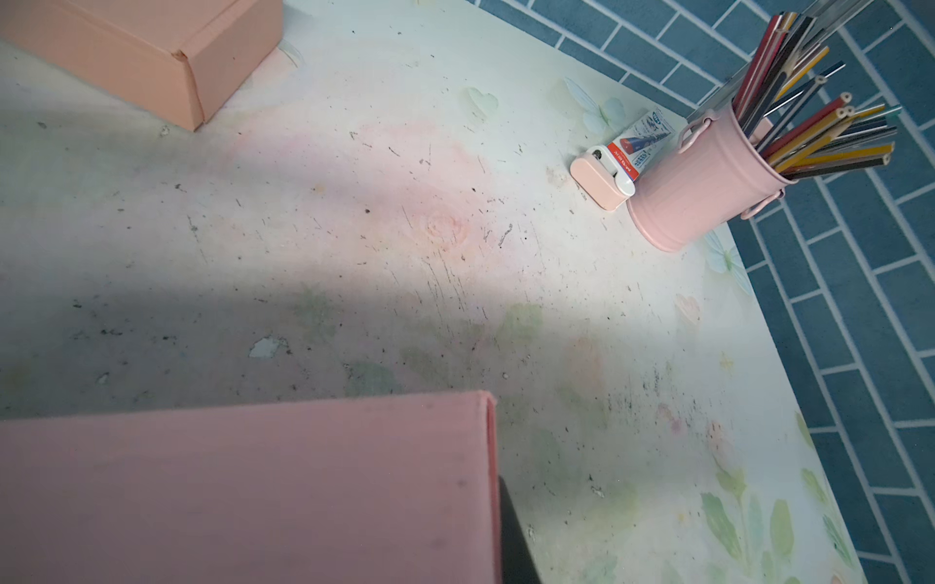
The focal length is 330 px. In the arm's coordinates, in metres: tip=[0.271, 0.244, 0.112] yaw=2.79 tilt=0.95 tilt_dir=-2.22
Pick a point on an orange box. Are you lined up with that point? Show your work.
Orange box: at (170, 53)
Going straight down, the gripper lands at: (400, 481)
Error right in the image ≈ -0.143 m
Error up in the image ≈ 0.188 m
Image right, in the arm's axes = (cos(yaw), sin(yaw)) = (cos(2.79), sin(2.79)) = (-0.939, 0.344)
Image up, in the arm's axes = (-sin(yaw), cos(yaw)) = (-0.344, -0.939)
Move = error right × image right + error up × image up = -0.143 × (-0.939, 0.344) + 0.188 × (-0.344, -0.939) = (0.070, -0.226) m
Target = tip + move = (0.271, 0.244) + (0.070, -0.226) = (0.341, 0.018) m
Distance to move = √(0.070² + (-0.226)²) = 0.237 m
Lined up (within 0.02 m)? 0.237 ≥ 0.02, so no
